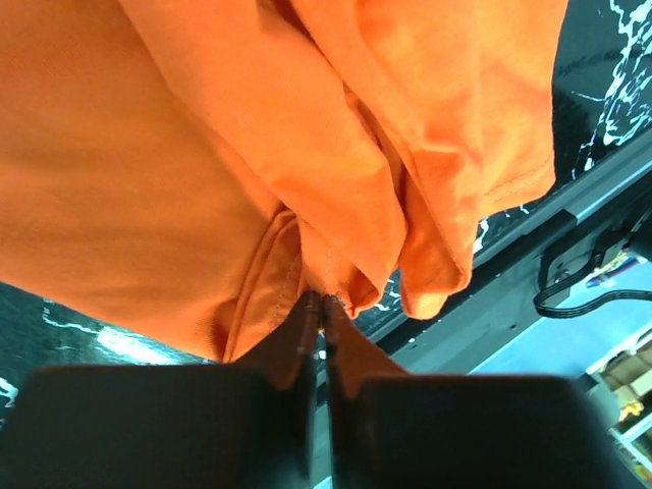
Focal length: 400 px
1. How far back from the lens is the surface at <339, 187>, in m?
The surface at <339, 187> sits about 0.125m away.
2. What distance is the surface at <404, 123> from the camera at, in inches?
Depth: 4.4in.
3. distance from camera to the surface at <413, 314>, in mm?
It's 159mm away.
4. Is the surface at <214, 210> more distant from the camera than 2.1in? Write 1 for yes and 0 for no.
1
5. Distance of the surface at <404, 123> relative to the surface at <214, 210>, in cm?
The distance is about 6.3cm.
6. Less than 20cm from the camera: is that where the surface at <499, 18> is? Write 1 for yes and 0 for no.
1
